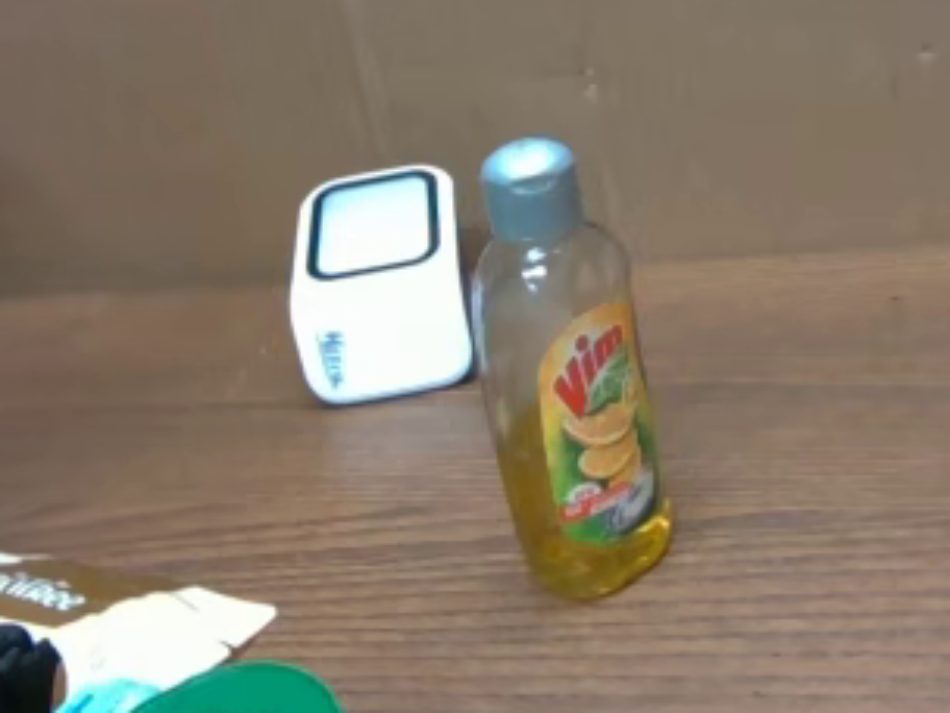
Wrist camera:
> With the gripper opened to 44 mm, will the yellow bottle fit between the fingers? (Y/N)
N.
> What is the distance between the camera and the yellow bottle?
330 mm.
